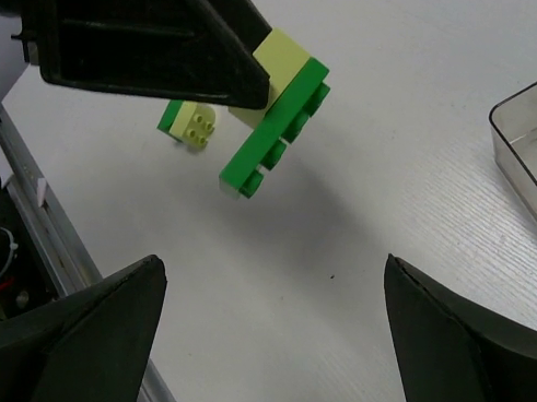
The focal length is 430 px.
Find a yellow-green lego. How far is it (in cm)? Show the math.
Position in the image: (188, 120)
Edge pixels: (166, 110), (211, 132)
Span in the image = sqrt((211 - 166)^2 + (132 - 110)^2) = 50 px
Physical span: about 5.0 cm
Distance from the camera = focal length * physical span / span in the image = 430 * 5.0 / 50 = 43.0 cm
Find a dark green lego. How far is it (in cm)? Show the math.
Position in the image: (261, 152)
Edge pixels: (232, 189), (326, 67)
Span in the image = sqrt((326 - 232)^2 + (189 - 67)^2) = 154 px
Physical span: about 6.4 cm
Distance from the camera = focal length * physical span / span in the image = 430 * 6.4 / 154 = 17.9 cm
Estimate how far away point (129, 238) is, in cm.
45.5
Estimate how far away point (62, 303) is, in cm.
9.9
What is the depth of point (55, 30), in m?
0.155
